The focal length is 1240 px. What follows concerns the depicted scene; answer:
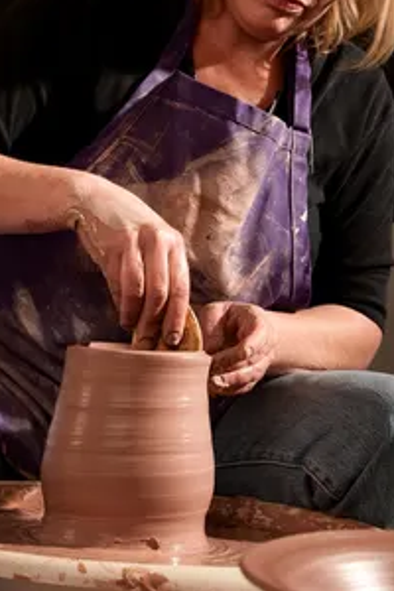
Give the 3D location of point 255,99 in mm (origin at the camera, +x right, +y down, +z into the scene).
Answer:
(84, -281, 1759)

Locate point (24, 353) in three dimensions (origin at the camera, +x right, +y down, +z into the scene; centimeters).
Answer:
(-22, 7, 160)

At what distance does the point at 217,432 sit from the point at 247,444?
57 millimetres

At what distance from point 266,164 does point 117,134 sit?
21cm

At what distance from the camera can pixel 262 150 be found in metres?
1.71

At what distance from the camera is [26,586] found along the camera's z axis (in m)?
1.14

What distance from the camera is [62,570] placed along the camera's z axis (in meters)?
1.12

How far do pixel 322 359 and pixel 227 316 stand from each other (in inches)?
7.8

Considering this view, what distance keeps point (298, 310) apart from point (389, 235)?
0.19 meters

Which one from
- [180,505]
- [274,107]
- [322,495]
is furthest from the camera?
[274,107]

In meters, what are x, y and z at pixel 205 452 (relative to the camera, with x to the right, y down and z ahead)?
(0.01, 0.16, 1.30)

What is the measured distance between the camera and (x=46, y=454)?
1.31 metres

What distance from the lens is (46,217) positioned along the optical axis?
143 cm

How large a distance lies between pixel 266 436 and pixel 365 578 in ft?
2.97

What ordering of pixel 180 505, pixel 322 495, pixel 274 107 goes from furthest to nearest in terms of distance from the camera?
pixel 274 107, pixel 322 495, pixel 180 505

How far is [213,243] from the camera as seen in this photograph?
1679 millimetres

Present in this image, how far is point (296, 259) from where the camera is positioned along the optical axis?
1745 mm

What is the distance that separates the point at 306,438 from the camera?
1.50 m

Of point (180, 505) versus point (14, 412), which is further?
point (14, 412)

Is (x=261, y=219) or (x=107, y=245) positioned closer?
(x=107, y=245)

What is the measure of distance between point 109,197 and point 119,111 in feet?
1.04

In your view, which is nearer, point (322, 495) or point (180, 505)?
point (180, 505)

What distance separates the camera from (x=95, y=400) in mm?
1250
